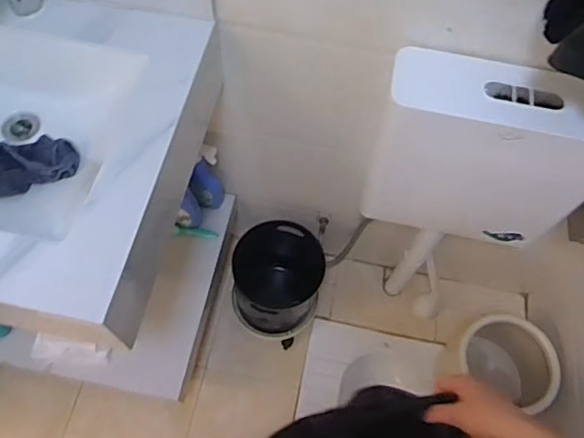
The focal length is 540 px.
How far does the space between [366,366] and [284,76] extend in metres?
0.89

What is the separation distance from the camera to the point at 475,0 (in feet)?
2.40

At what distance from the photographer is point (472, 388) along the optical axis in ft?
2.12

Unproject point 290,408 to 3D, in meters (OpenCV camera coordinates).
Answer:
(-0.002, 0.508, 1.495)

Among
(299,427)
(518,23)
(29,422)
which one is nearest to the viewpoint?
(518,23)

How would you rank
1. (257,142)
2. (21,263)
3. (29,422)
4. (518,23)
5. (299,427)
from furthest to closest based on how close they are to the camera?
1. (29,422)
2. (257,142)
3. (299,427)
4. (518,23)
5. (21,263)

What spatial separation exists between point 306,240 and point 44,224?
2.472ft

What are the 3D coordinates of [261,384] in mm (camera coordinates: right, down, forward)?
(-81, 449, 1508)

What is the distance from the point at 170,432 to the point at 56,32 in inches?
40.72

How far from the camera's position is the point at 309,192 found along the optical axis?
137.9 centimetres

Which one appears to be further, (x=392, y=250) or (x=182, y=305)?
(x=392, y=250)

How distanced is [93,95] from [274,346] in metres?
0.89

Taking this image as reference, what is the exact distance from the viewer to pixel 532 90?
2.564ft

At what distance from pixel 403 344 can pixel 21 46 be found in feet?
4.02

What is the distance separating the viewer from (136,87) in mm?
890

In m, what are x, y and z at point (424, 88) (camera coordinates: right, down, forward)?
(0.200, -0.195, 0.799)

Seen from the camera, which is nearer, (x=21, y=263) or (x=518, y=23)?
(x=21, y=263)

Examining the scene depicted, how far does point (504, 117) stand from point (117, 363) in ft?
3.15

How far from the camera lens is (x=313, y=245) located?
1.36m

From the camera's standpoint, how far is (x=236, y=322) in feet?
5.04

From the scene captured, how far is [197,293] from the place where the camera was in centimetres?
133.7

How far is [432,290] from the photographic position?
1.55 metres
